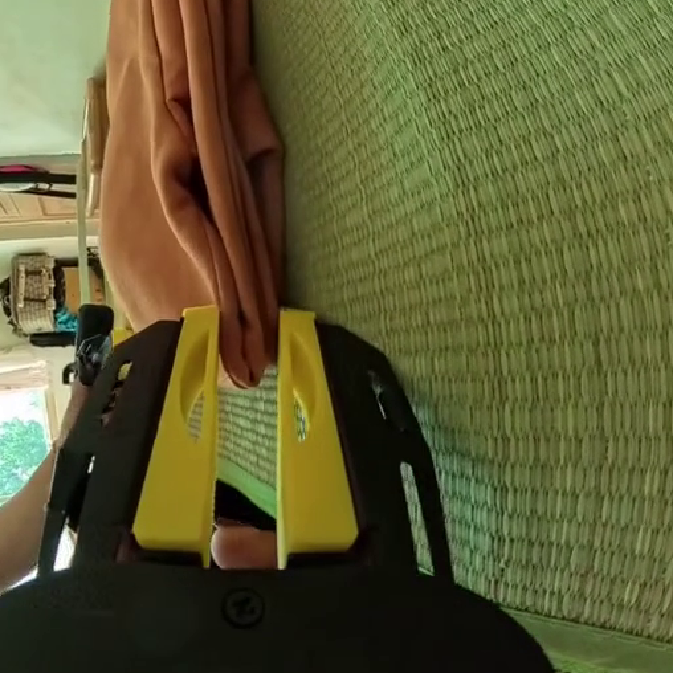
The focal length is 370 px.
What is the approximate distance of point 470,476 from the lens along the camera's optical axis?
0.108 m

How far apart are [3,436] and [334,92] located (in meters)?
3.880

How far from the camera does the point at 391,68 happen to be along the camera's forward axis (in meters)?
0.113

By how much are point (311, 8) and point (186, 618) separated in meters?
0.223

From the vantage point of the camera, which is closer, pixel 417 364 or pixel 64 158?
pixel 417 364

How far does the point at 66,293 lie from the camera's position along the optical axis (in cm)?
212.8

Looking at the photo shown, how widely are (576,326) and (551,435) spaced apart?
0.028 metres

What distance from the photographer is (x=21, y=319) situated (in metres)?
1.877

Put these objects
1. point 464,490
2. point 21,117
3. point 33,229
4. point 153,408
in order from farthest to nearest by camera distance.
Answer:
1. point 33,229
2. point 21,117
3. point 464,490
4. point 153,408

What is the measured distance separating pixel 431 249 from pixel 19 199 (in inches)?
85.31

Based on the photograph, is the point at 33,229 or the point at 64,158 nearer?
the point at 64,158

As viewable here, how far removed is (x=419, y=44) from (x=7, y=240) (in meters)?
2.581

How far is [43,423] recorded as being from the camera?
2.626m

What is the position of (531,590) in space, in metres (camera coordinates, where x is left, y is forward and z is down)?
(-0.061, 0.088, 0.072)

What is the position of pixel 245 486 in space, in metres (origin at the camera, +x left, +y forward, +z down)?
(0.059, 0.239, 0.104)

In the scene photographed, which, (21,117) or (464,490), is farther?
(21,117)

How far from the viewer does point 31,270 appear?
1.894 m

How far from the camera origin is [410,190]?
11.9 cm

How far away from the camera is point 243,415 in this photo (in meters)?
0.237

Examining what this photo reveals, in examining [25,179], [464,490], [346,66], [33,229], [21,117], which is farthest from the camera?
[33,229]

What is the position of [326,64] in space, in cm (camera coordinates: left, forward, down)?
(-0.2, 14.2, -12.2)

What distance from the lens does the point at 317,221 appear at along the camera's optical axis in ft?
0.546

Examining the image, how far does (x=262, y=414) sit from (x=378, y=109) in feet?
0.558
